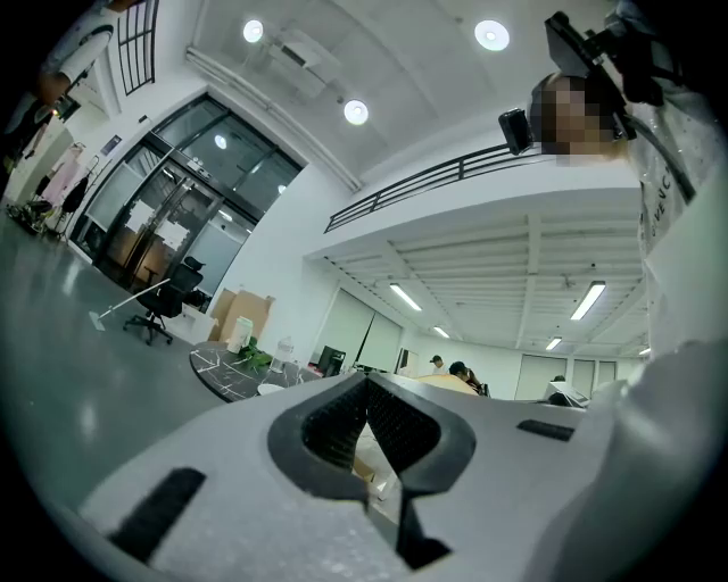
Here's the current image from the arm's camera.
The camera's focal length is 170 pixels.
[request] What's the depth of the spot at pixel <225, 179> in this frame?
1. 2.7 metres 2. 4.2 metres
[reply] 1
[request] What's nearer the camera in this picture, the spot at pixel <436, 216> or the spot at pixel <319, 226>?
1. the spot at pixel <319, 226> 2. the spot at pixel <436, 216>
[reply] 2
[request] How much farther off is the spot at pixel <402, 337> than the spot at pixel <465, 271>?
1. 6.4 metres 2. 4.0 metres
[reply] 2
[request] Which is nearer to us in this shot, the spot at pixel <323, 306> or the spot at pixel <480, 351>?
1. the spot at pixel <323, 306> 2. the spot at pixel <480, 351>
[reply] 1
